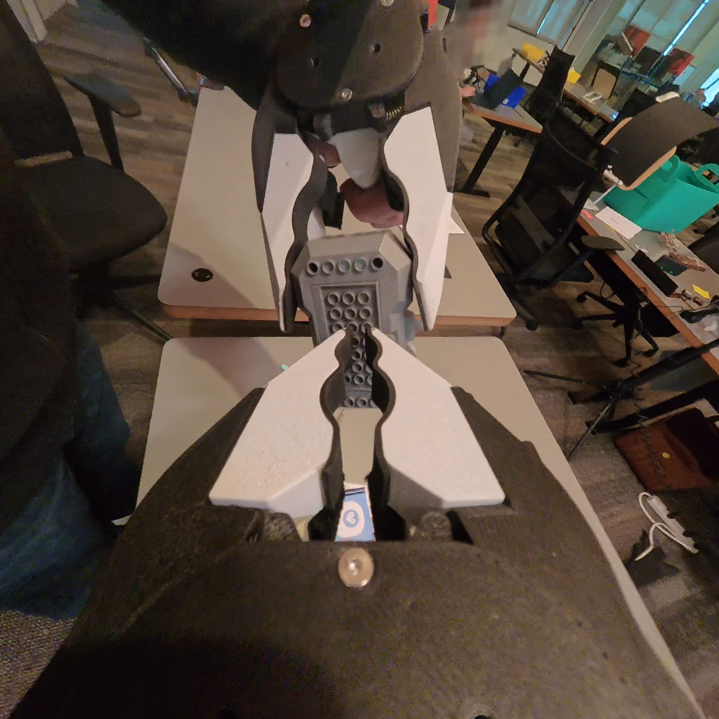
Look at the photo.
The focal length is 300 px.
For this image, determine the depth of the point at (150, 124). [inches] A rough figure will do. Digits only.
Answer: 89
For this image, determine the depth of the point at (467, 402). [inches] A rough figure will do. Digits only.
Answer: 4
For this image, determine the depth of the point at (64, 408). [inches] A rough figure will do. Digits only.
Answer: 13
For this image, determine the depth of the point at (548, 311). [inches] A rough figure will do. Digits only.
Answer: 89
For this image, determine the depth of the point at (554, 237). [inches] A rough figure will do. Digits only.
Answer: 57
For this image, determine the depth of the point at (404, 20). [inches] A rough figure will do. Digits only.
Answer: 5
